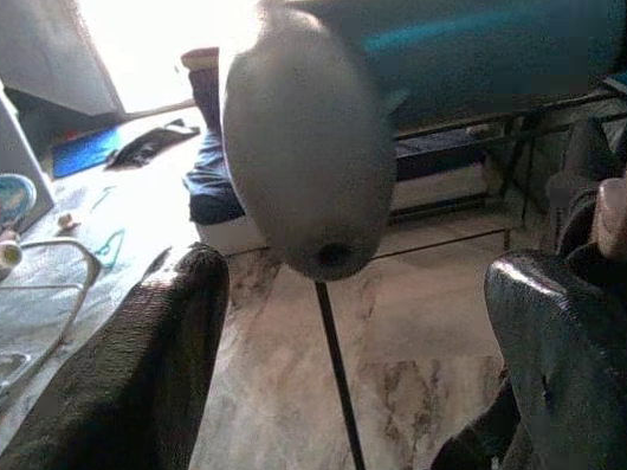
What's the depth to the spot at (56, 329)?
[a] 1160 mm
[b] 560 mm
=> a
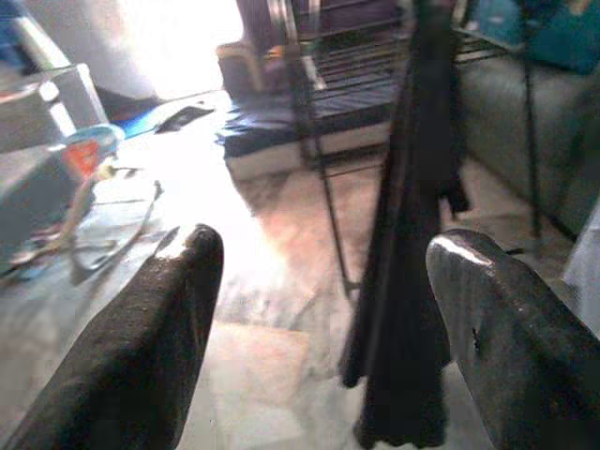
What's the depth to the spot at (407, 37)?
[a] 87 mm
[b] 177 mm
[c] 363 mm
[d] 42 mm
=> c
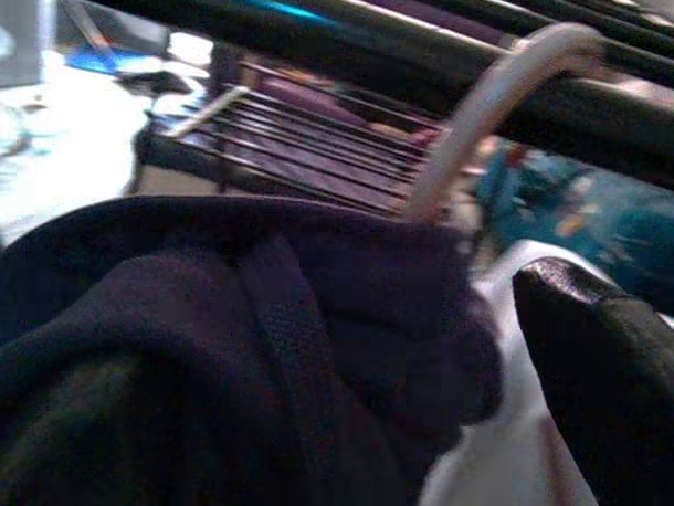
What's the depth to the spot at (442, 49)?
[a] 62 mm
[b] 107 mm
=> b
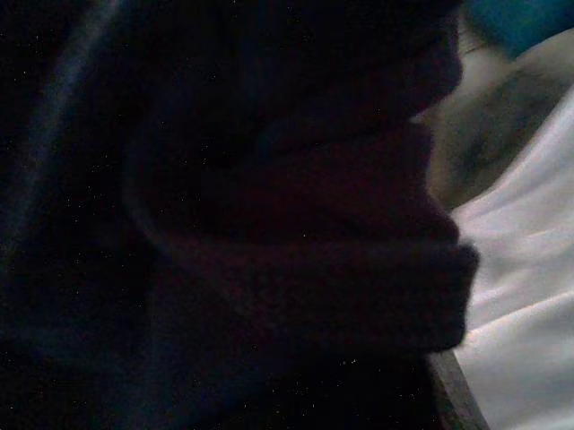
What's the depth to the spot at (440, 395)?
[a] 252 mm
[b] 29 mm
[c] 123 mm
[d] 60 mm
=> d
